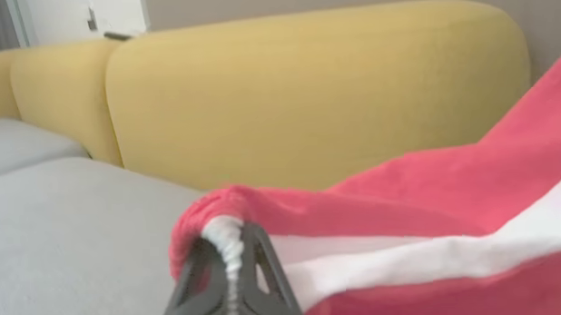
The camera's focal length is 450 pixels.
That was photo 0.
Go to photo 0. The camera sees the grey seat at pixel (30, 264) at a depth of six hundred seventy-seven millimetres.
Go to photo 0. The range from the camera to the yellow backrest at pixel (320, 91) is seven hundred sixty millimetres.
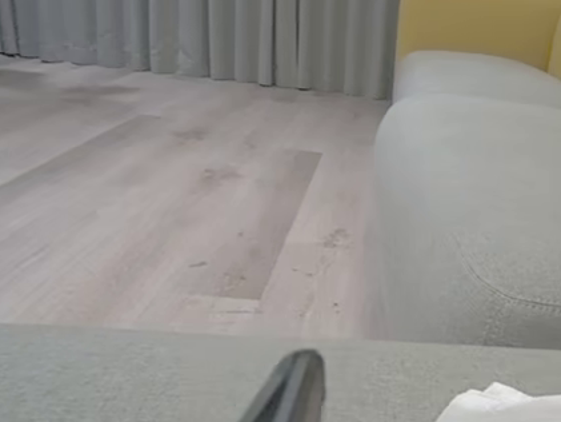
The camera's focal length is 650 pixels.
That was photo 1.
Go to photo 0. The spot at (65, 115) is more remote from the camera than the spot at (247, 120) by seven hundred ninety-five millimetres.
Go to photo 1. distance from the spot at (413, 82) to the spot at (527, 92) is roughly three hundred fifty-three millimetres
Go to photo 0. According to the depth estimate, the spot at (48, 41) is two thousand five hundred thirty-seven millimetres from the camera.
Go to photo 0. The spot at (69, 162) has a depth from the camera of one thousand two hundred forty-eight millimetres.
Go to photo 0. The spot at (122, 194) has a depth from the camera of nine hundred sixty-five millimetres.
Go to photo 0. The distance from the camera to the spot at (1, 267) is six hundred seventy-eight millimetres.
